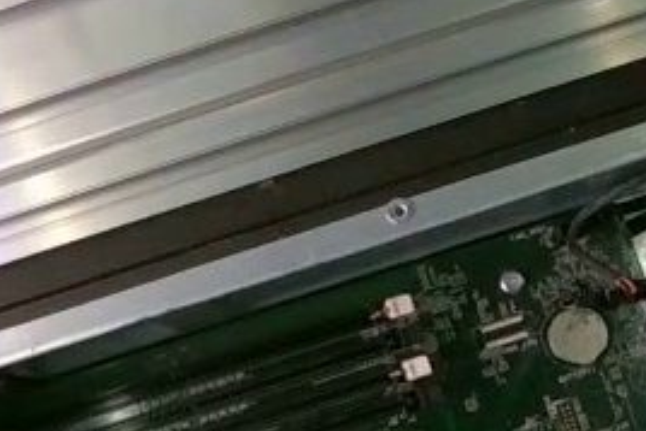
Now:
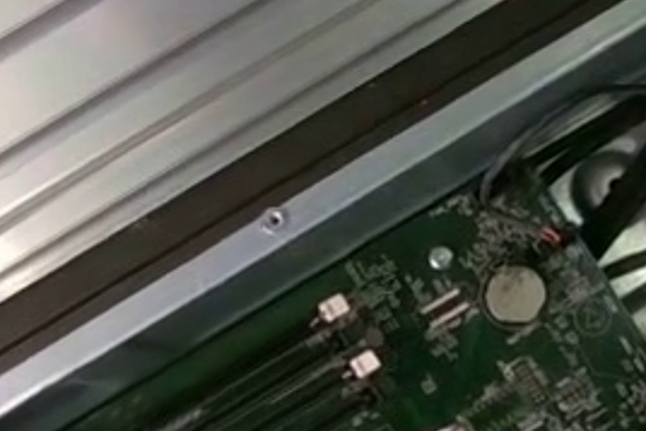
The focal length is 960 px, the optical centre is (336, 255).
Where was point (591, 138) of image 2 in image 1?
out of view
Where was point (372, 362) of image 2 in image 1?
[424, 368]
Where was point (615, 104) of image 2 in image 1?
out of view
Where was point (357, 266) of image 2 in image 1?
[429, 270]
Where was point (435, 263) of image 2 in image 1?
[504, 286]
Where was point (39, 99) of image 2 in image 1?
[153, 36]
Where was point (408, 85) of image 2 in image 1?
[560, 110]
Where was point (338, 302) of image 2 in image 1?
[405, 301]
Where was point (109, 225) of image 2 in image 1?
[193, 173]
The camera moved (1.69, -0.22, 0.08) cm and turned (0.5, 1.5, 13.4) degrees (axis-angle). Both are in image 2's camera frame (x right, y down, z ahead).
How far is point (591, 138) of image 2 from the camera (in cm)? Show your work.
In image 1: out of view, so can't triangulate
Depth by eye ≈ 34.4 cm
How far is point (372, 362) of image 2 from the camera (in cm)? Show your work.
In image 1: (424, 368)
Lens distortion: small
With the camera's turn undone = (424, 368) rotated by (-0.5, -1.5, -13.4) degrees = (424, 356)
Shift in x = 424 - 372 = 52 px
Pixels from centre = 424 - 336 = 88 px
Depth = (focal length * move right - pixels from centre * move ahead) / shift = (960 * 1.69 - 88 * 0.08) / 52 = (1622.4 - 7.04) / 52 = 1615.36 / 52 = 31.1 cm
